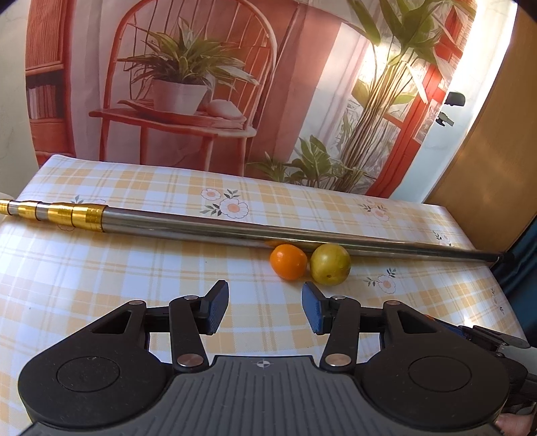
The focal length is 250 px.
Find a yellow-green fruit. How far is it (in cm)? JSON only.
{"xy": [331, 259], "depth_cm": 25.3}
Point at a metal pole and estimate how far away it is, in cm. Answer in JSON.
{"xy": [90, 217], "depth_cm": 22.2}
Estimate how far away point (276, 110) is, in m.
0.589
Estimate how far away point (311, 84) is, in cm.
53.8
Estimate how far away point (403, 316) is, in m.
0.082
